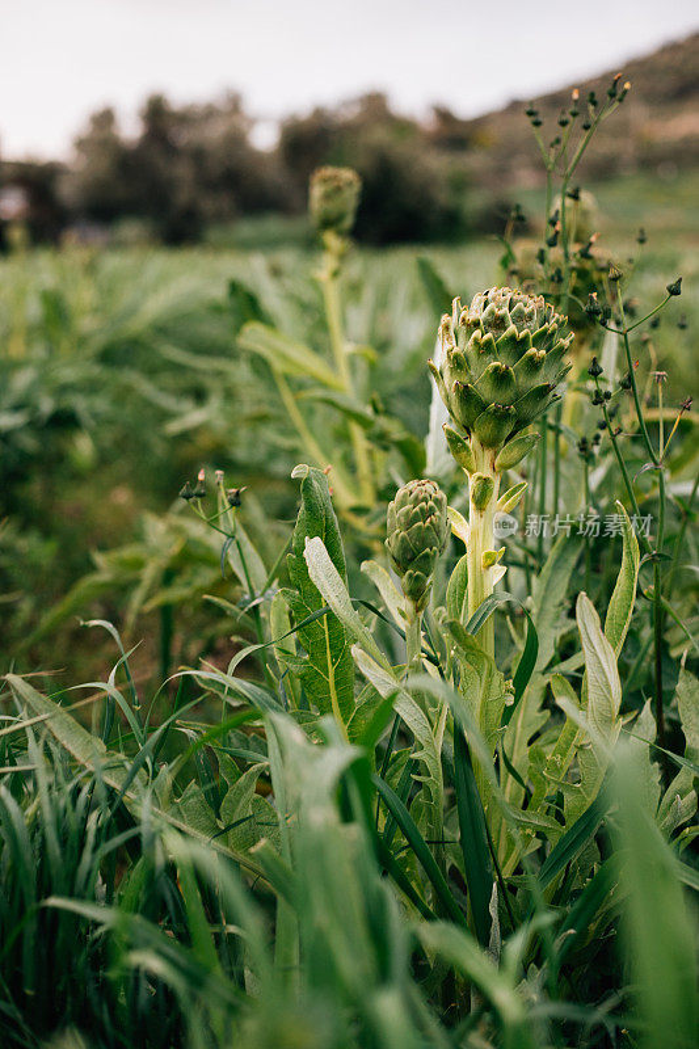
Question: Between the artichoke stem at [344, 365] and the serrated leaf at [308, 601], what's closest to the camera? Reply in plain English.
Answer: Depth-wise, of the artichoke stem at [344, 365] and the serrated leaf at [308, 601], the nearer is the serrated leaf.

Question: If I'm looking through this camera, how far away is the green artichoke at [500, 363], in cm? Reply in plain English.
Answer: The estimated depth of the green artichoke at [500, 363] from the camera is 49.2 cm.

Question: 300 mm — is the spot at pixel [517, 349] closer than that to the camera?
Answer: no

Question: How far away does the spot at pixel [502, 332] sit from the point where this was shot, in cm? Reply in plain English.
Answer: The depth of the spot at pixel [502, 332] is 50.6 cm.

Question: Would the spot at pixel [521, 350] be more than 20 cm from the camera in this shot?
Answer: yes

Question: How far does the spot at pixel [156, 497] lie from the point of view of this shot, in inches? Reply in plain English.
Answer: Seen from the camera, the spot at pixel [156, 497] lies at a depth of 58.8 in.

